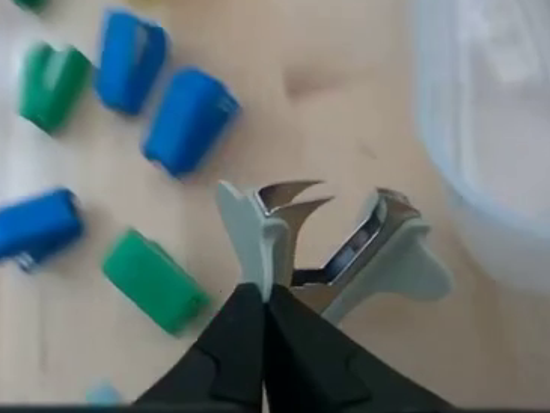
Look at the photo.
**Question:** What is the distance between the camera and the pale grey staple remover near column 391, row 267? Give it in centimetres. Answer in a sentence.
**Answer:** The pale grey staple remover near column 391, row 267 has a depth from the camera of 13.2 cm.

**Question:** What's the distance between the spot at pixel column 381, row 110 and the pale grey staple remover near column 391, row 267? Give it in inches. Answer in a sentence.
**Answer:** The spot at pixel column 381, row 110 and the pale grey staple remover near column 391, row 267 are 2.5 in apart.

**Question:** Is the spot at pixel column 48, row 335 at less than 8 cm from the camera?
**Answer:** No.

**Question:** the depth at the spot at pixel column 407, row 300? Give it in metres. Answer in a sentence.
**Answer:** Looking through the camera, the spot at pixel column 407, row 300 is about 0.150 m away.

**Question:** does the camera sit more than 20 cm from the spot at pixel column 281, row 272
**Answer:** No.

